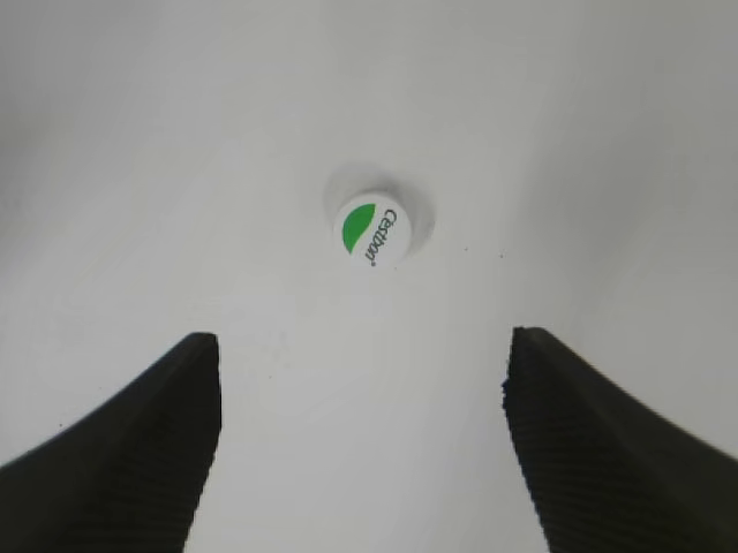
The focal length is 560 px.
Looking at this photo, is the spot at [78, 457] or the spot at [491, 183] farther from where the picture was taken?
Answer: spot at [491, 183]
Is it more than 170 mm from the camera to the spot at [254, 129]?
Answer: Yes.
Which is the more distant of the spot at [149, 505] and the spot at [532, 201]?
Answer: spot at [532, 201]
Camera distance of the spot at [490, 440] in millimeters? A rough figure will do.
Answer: 235
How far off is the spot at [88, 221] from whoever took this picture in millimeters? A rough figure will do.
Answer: 228
